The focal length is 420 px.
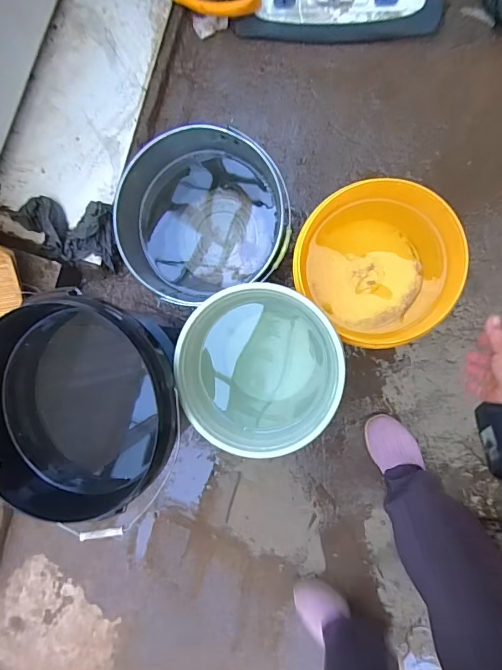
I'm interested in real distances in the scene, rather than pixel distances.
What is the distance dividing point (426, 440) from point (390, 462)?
0.100 meters

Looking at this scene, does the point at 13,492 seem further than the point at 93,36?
No

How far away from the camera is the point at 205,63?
0.953m

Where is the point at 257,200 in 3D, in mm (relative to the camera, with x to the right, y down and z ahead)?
(14, -278, 879)

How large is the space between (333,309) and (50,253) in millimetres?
628

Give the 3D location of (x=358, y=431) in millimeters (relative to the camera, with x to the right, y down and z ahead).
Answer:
(234, 210, 928)

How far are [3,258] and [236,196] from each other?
473 millimetres

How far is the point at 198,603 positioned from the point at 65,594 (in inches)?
13.72

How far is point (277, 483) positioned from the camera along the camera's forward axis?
0.964 metres

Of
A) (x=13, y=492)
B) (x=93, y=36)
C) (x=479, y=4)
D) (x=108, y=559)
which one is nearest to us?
(x=13, y=492)

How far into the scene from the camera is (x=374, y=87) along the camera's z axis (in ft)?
2.990

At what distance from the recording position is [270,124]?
93.3 cm

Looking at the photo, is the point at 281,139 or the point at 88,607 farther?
the point at 88,607

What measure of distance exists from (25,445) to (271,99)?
2.812 feet

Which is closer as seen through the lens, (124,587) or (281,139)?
(281,139)

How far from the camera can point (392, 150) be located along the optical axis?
899mm

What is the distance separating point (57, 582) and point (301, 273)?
99.4 centimetres

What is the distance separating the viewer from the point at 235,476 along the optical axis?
0.978 meters

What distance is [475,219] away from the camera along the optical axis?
89.0 cm

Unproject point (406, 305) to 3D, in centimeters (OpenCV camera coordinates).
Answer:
(31.5, -5.9, 86.1)

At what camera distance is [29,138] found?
3.124 ft

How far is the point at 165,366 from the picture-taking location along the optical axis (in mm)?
626

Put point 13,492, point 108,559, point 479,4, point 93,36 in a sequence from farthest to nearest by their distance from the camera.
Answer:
1. point 108,559
2. point 93,36
3. point 479,4
4. point 13,492
